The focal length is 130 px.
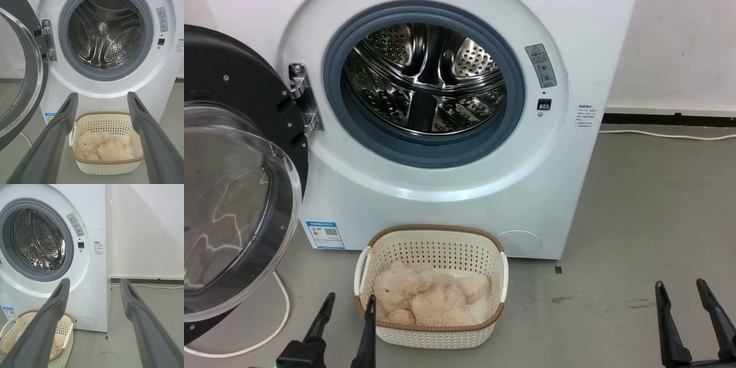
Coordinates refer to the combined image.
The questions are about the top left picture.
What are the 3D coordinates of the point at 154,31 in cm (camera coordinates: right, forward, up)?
(22.4, 41.7, 21.7)

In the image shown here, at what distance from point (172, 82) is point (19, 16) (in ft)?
1.904

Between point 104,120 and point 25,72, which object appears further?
point 104,120

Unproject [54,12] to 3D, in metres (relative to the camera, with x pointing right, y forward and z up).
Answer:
(-0.125, 0.413, 0.262)

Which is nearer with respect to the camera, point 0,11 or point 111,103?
point 0,11

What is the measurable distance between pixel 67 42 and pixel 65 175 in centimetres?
52.9

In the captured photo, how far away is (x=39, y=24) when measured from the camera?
15.50 inches

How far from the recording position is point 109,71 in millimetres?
536

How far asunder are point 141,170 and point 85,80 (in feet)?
1.491

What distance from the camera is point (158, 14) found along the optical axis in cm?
38.4

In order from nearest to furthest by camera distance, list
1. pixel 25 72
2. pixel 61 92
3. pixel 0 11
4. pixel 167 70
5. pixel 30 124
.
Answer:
pixel 0 11, pixel 25 72, pixel 167 70, pixel 61 92, pixel 30 124

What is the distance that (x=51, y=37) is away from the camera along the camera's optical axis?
1.477ft

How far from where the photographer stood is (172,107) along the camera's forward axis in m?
0.821

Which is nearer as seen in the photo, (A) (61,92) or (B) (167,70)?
(B) (167,70)

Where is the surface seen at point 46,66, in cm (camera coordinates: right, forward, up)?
(-15.5, 43.9, 8.7)

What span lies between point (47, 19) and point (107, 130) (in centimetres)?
55.1

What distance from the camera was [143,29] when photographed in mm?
421

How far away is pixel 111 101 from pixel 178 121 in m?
0.492

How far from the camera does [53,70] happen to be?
51.9cm

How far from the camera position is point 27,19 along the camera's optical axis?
0.351 metres

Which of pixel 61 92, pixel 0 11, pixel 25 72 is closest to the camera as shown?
pixel 0 11

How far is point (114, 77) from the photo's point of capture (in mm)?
528

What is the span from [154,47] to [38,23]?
40.6 cm
